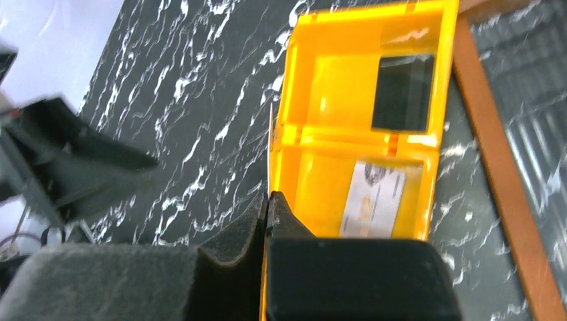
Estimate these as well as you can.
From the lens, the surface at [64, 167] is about 9.5 inches away.
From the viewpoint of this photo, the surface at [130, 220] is 20.6 inches away.
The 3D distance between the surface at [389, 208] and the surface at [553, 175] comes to 5.5 inches.
